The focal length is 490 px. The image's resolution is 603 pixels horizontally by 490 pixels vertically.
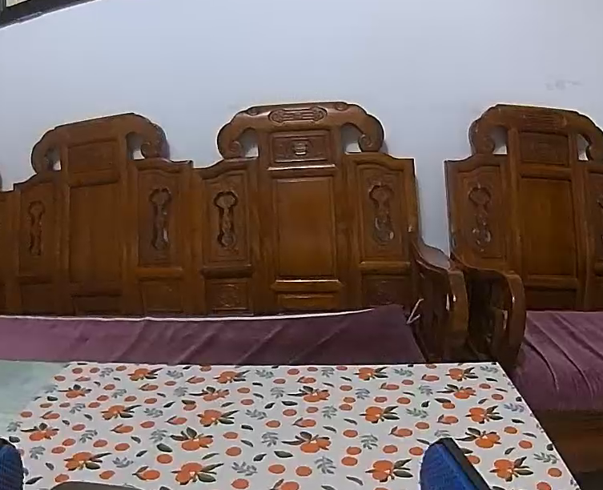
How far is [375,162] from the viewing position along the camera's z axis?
1.514m

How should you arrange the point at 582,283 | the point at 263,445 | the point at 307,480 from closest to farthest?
the point at 307,480, the point at 263,445, the point at 582,283

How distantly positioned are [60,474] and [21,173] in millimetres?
1436

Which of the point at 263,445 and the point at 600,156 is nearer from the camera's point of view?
the point at 263,445

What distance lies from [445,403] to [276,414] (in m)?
0.268

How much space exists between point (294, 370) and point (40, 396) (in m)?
0.461

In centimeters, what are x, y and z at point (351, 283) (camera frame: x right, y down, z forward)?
(15.3, 11.5, 149.0)

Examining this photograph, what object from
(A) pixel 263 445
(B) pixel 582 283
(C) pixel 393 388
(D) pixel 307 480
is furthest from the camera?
(B) pixel 582 283

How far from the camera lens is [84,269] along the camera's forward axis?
155.5cm

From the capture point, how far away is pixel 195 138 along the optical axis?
1576mm

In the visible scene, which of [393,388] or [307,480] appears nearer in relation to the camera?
[307,480]

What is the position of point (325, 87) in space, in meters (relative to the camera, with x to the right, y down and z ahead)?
(0.087, -0.503, 1.527)

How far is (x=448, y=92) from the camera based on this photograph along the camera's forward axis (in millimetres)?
1501

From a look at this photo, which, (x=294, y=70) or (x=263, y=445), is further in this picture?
(x=294, y=70)

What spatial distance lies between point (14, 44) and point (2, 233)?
2.441ft

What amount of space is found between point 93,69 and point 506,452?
5.436 ft

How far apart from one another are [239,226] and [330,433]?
960 millimetres

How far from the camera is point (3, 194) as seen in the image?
5.250ft

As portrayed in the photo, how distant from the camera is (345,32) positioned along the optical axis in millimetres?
1492

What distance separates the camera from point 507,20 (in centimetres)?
144.3

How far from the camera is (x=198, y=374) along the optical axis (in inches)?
33.47

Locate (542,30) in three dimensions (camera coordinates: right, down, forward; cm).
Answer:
(84.4, -74.5, 143.7)

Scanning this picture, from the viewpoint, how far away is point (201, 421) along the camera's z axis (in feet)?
2.272
